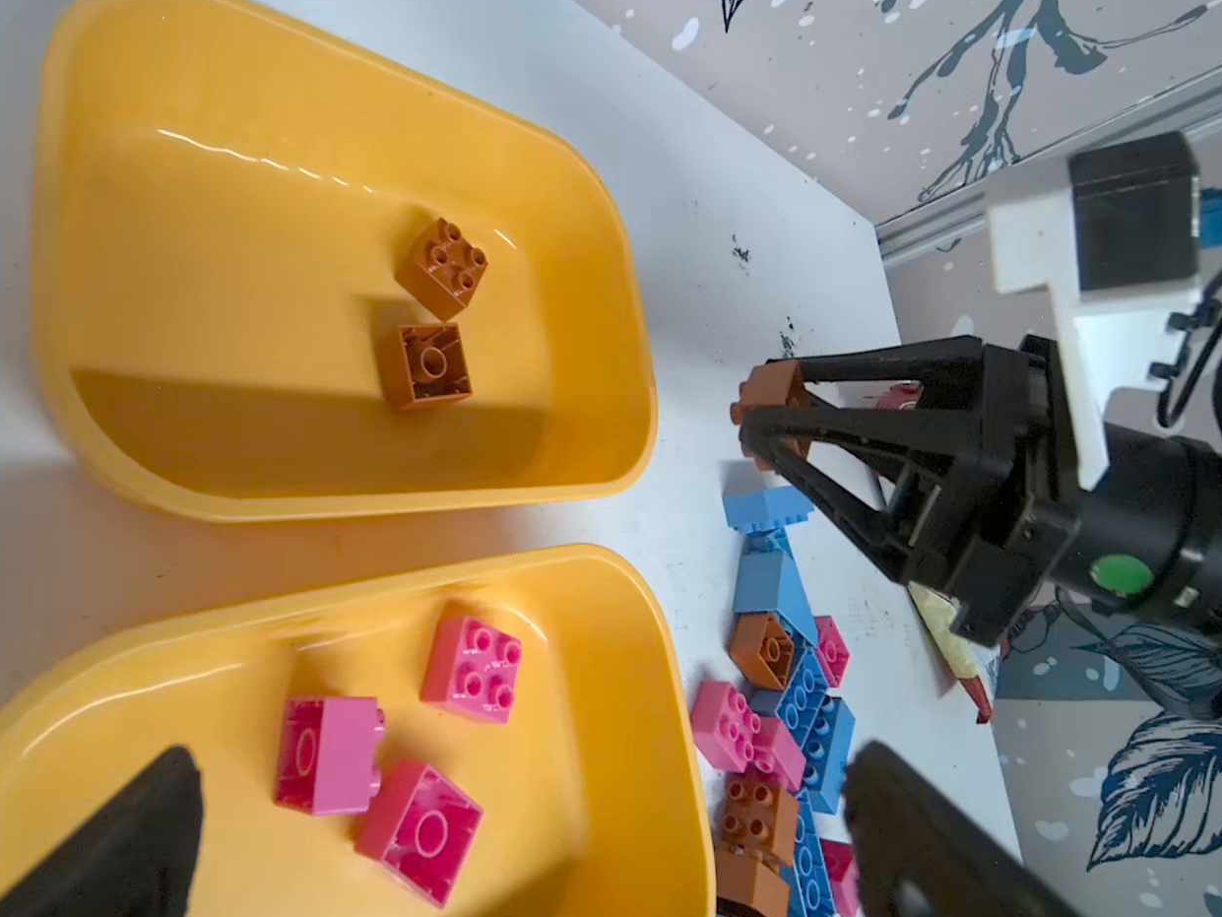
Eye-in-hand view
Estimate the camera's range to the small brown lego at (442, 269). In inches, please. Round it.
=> 12 in from the camera.
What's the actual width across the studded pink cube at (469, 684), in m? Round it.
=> 0.04 m
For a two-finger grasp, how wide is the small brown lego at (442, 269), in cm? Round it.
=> Around 3 cm across.
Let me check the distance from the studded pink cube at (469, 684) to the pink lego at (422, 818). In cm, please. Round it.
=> Approximately 5 cm.
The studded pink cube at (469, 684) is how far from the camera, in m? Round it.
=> About 0.26 m from the camera.
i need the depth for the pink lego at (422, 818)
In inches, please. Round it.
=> It's about 9 in away.
